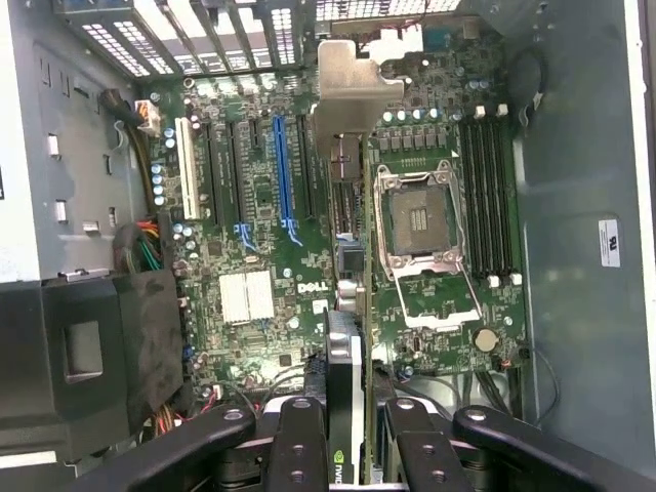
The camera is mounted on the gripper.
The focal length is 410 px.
camera depth of pixel (132,91): 13.5 in.
which farther pixel (637,193) or the motherboard near (256,216): The motherboard near (256,216).
pixel (183,466) vs the gpu near (343,355) nearer: Pixel (183,466).
depth at pixel (305,405): 4.2 in.
